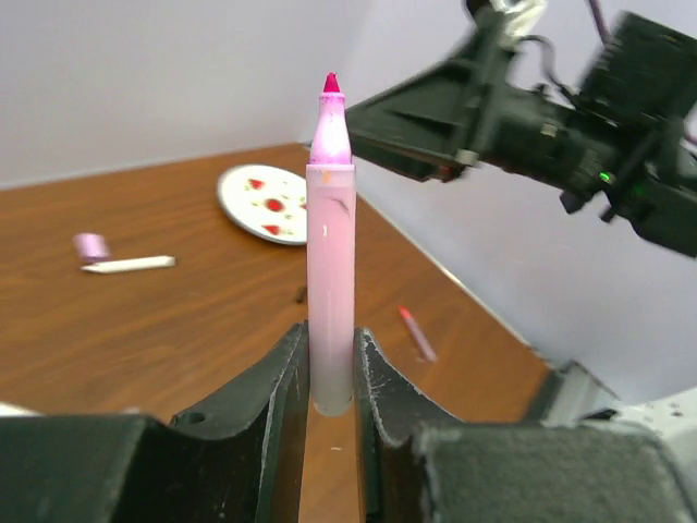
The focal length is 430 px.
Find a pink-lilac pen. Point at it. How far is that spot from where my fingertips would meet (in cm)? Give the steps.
Where the fingertips would meet: pixel (331, 335), depth: about 14.8 cm
Pink-lilac pen: pixel (330, 174), depth: about 11.7 cm
Forward = object depth - fingertip depth = 11.7 - 14.8 = -3.1 cm
Right of the fingertips: about 0.1 cm
Down from the fingertips: about -4.9 cm
Straight-line distance = sqrt(forward^2 + right^2 + down^2) = sqrt((-3.1)^2 + 0.1^2 + (-4.9)^2) = 5.8 cm
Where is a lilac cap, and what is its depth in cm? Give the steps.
Pixel: (90, 245)
Edges: (78, 252), (104, 242)
Span in the image = sqrt((104 - 78)^2 + (252 - 242)^2) = 28 px
Physical span: about 3.5 cm
Depth = focal length * physical span / span in the image = 430 * 3.5 / 28 = 53.8 cm
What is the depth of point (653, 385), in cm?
73.0
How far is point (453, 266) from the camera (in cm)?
90.5
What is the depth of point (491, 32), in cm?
26.6
